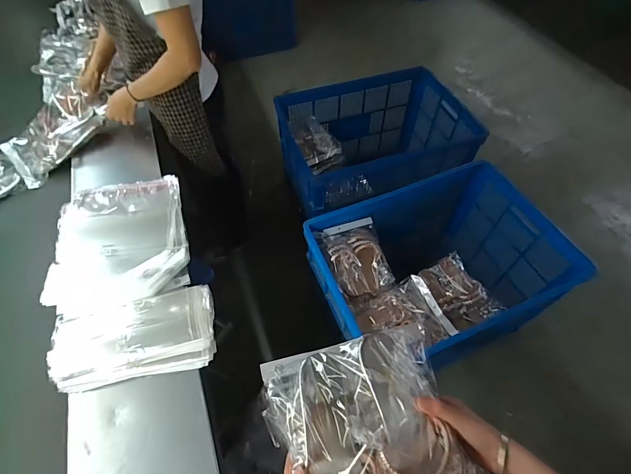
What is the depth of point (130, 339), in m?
0.680
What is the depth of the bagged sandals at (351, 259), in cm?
118.6
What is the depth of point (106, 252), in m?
0.830
